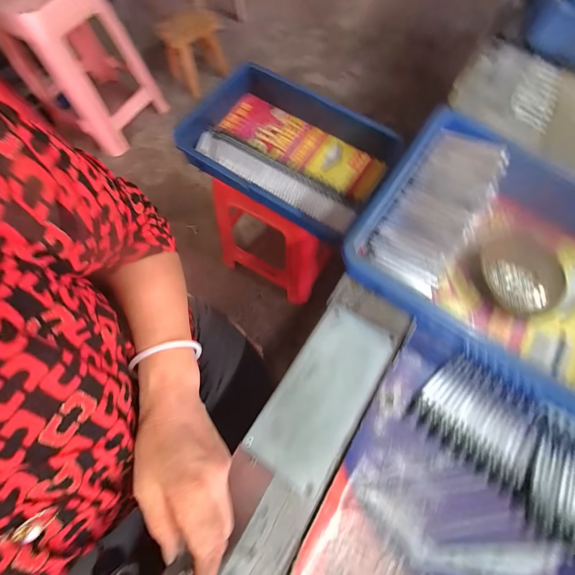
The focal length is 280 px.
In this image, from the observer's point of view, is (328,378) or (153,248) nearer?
(153,248)

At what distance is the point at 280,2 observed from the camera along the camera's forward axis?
56.47 inches

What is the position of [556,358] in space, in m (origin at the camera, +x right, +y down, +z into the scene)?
(0.342, 0.089, 0.348)

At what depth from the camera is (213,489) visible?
0.687ft

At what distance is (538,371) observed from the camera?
1.124ft

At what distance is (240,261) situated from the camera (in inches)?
37.02

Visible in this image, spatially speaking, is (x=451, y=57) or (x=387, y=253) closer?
(x=387, y=253)

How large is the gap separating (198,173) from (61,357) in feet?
3.806

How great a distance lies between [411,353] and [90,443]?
1.086 ft

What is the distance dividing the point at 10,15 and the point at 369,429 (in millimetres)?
1393

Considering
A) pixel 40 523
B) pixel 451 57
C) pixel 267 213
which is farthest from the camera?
pixel 451 57

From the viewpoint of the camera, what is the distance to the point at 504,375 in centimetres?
34.1

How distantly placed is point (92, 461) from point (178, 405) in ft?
0.207

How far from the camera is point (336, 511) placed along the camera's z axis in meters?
0.298

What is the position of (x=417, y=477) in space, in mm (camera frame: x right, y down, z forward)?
(145, 211, 311)

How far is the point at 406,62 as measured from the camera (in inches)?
50.39

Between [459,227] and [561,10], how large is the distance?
1.615 ft

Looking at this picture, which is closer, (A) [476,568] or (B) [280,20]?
(A) [476,568]

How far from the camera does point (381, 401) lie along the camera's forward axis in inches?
13.04

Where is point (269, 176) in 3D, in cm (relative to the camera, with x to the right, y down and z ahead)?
(-3.9, -24.7, 60.5)

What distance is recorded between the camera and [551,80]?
1.662ft

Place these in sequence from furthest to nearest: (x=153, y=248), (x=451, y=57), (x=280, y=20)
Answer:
(x=280, y=20), (x=451, y=57), (x=153, y=248)

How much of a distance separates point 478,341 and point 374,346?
0.444 feet
